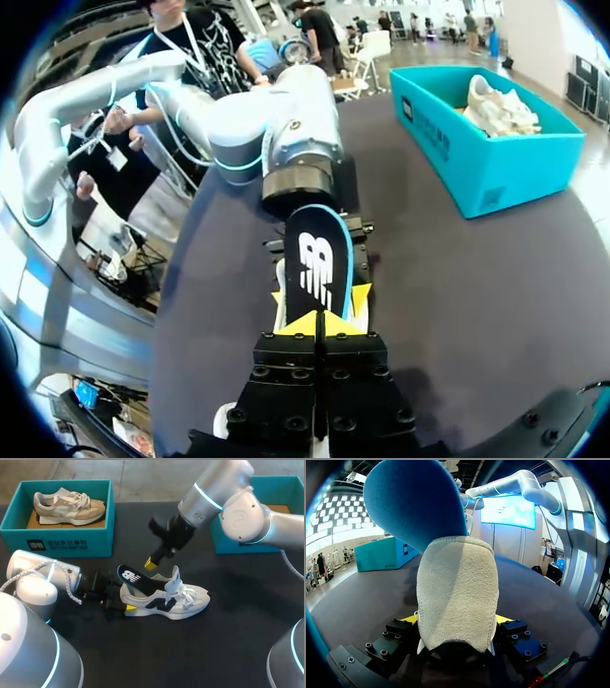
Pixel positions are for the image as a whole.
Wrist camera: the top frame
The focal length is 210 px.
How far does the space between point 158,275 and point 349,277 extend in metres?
2.25

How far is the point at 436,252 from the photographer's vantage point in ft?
0.82

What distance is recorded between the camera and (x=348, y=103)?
2.087 ft

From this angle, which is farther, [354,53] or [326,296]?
[354,53]

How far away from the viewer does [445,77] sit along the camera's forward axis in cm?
35.2

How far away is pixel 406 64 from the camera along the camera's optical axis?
2.92 meters

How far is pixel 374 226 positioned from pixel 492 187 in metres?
0.19

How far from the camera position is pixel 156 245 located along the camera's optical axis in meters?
1.92

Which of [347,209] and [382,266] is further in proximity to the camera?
[347,209]

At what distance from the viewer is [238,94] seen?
281 mm

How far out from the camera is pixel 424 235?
271 mm

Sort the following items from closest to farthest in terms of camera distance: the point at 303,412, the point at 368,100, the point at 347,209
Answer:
the point at 303,412
the point at 347,209
the point at 368,100

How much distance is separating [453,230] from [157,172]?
1377mm

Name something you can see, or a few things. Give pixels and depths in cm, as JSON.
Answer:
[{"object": "insole", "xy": [316, 269], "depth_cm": 16.1}]

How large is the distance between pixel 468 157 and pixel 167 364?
0.61 meters

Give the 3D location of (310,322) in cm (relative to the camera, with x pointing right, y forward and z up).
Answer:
(0.2, 10.2, -4.8)

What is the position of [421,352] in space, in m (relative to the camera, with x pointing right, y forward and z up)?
(0.130, 0.186, -0.140)

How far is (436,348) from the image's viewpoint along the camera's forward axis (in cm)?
18.0
